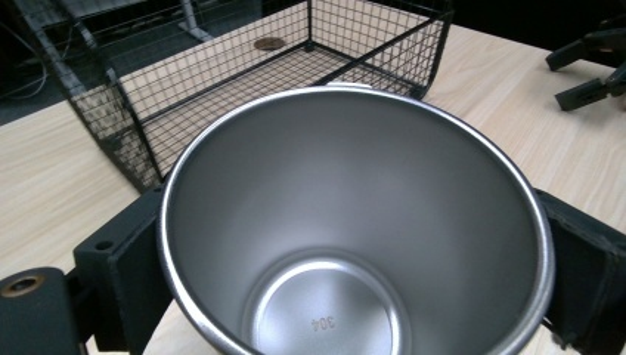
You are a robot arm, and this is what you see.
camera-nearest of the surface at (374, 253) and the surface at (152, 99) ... the surface at (374, 253)
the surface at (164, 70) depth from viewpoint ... 45.9 cm
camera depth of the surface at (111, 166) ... 31.8 cm
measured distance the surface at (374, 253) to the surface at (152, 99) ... 38.3 cm
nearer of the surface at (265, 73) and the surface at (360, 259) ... the surface at (360, 259)
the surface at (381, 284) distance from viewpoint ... 11.0 cm
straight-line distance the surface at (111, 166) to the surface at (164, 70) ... 20.1 cm
